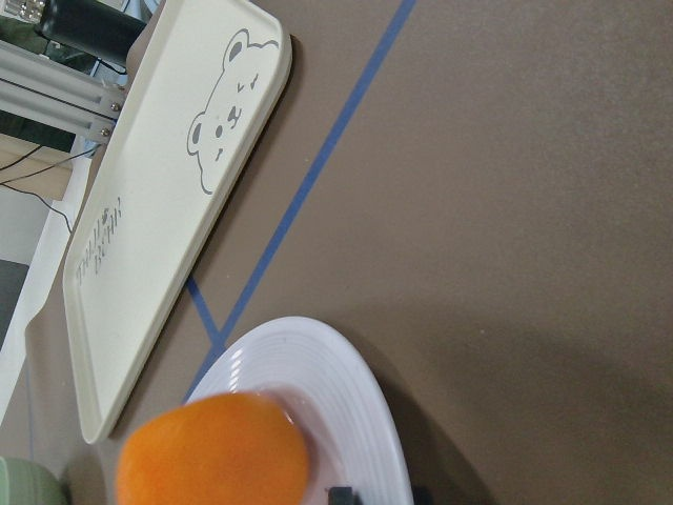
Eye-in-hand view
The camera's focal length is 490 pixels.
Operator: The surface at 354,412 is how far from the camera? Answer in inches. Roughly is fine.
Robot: 7 inches, roughly.
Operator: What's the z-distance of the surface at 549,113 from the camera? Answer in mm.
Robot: 170 millimeters from the camera.
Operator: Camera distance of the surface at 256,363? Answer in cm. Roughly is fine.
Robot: About 23 centimeters from the camera.
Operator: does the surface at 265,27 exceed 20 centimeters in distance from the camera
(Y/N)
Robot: Y
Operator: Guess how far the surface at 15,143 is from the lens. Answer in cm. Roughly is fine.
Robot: Depth: 110 centimeters.
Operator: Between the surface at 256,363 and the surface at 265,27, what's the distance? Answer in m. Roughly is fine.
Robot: Approximately 0.23 meters.
